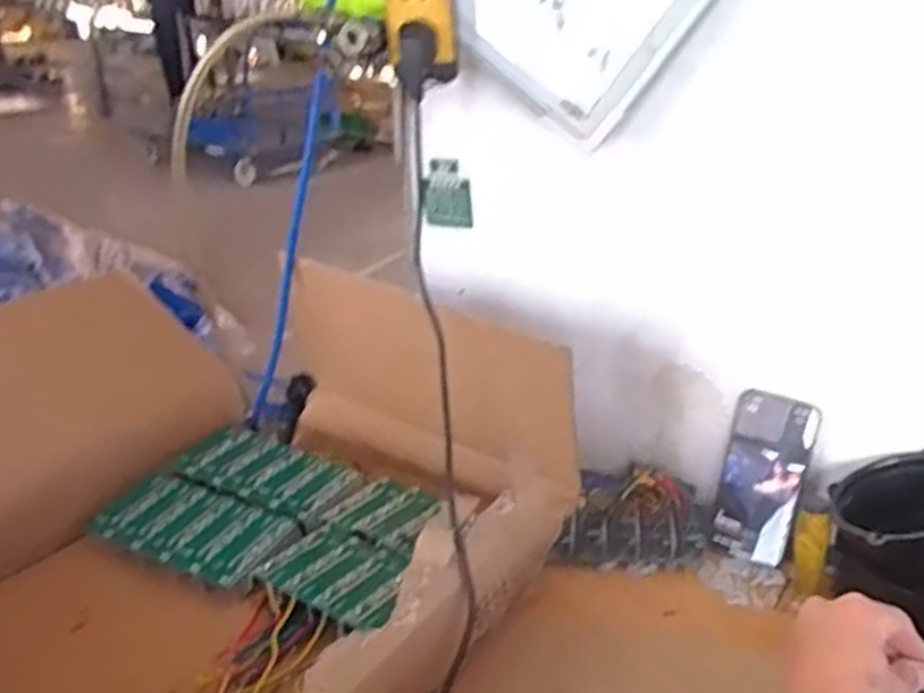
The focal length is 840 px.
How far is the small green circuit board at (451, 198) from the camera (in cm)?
91.3
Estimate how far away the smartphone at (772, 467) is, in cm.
81.9
